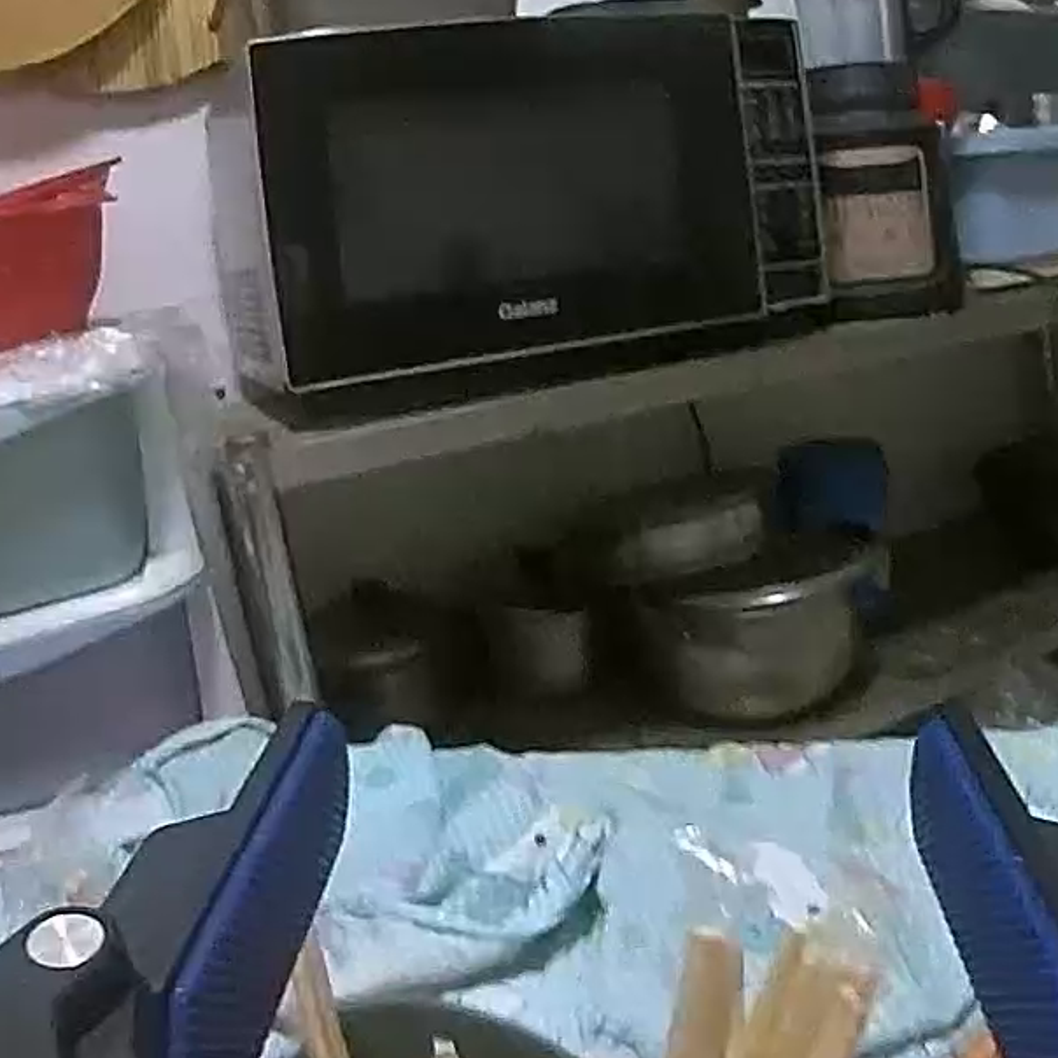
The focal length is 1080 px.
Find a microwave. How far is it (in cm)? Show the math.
Position in the image: (517, 205)
Endpoints: (502, 19), (538, 377)
Size in pixels = sqrt((538 - 502)^2 + (377 - 19)^2) = 360 px
Actual size ≈ 27.9 cm
Depth = focal length * actual size / size in pixels = 1080 * 27.9 / 360 = 83.7 cm
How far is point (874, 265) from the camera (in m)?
0.975
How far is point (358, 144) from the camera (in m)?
0.734
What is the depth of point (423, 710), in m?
1.041
